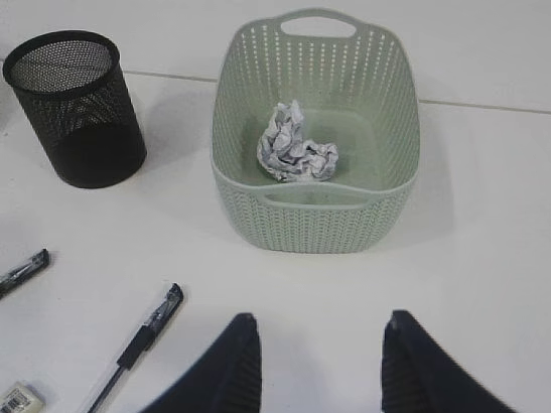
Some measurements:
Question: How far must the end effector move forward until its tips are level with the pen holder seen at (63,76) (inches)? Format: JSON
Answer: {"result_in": 13.6}

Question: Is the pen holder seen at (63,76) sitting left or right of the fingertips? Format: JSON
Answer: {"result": "left"}

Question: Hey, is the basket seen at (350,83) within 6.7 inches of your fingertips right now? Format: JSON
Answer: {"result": false}

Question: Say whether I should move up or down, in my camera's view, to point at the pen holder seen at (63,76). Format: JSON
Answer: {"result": "up"}

